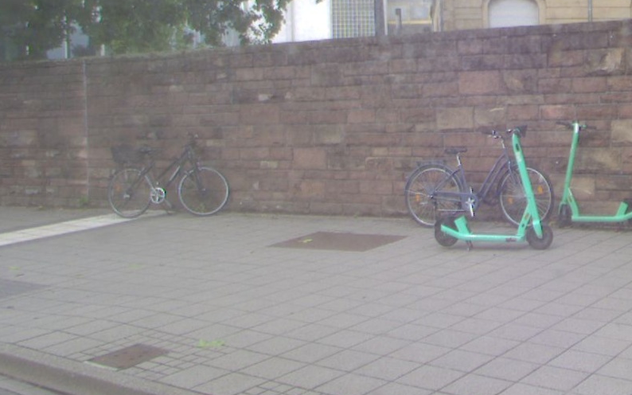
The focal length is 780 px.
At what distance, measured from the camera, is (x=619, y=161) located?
8233mm

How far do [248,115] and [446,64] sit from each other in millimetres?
3132

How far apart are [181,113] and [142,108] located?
732 millimetres

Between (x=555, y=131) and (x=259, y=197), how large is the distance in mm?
4424

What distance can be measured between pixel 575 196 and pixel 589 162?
0.40 meters

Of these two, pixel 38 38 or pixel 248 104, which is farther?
pixel 38 38

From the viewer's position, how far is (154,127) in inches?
489

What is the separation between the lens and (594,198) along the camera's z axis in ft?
27.8

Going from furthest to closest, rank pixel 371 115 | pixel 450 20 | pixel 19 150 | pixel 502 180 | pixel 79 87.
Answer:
pixel 450 20, pixel 19 150, pixel 79 87, pixel 371 115, pixel 502 180

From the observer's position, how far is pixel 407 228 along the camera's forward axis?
920 centimetres

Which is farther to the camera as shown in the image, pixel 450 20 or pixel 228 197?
pixel 450 20

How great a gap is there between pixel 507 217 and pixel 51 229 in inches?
238

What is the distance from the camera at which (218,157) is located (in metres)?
11.7

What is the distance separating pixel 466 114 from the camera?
9356 mm

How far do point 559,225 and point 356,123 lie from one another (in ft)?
10.1

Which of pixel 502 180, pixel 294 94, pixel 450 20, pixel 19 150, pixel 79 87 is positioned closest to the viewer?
pixel 502 180

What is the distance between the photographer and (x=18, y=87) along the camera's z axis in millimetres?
14223

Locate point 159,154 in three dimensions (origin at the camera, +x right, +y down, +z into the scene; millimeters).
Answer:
(-2236, -644, 12376)

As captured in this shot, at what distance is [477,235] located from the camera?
749 cm

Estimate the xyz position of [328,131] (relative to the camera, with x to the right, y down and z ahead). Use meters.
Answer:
(0.18, -0.84, 10.56)

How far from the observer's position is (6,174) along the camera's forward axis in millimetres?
14581

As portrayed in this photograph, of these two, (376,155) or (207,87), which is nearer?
(376,155)

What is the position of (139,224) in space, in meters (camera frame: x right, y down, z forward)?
(-2.23, 0.31, 11.12)
